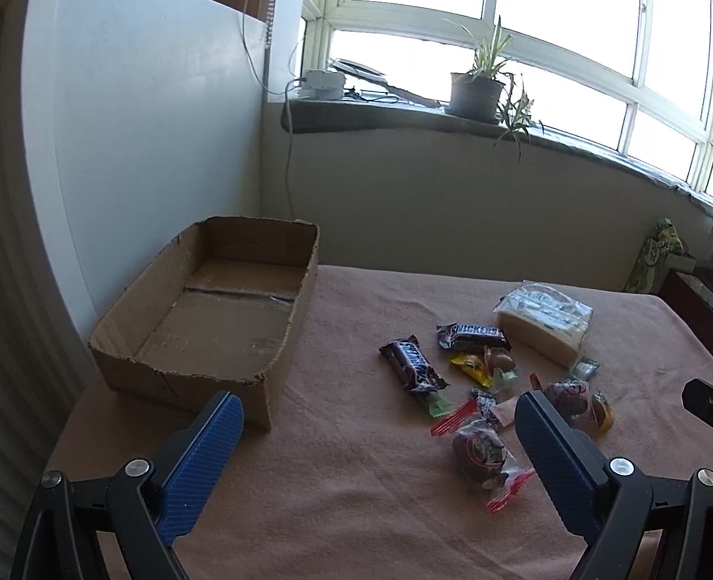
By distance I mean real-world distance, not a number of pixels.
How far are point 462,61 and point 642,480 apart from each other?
159.1 cm

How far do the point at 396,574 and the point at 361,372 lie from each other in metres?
0.180

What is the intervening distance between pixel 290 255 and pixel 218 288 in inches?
3.97

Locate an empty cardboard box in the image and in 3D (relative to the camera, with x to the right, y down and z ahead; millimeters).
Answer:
(203, 315), at (-162, 27, 344)

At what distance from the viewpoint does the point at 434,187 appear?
78.5cm

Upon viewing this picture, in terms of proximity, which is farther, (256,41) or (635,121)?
(635,121)

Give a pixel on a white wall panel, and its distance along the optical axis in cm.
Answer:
[157,145], 35.0 cm

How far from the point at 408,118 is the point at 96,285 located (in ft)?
2.250

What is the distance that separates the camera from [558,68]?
1153 mm

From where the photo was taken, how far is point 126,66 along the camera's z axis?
241 millimetres

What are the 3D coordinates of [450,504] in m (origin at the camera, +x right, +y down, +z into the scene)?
(0.062, 0.146, 0.198)

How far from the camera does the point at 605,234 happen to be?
0.821 metres

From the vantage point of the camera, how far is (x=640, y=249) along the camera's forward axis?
835mm

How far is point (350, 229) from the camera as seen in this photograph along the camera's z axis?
2.767 ft

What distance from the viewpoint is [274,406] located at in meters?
0.248

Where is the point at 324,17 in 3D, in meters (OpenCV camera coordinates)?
(-0.154, -1.122, 1.111)

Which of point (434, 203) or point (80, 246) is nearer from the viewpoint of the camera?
point (80, 246)

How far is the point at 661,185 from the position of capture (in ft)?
2.331
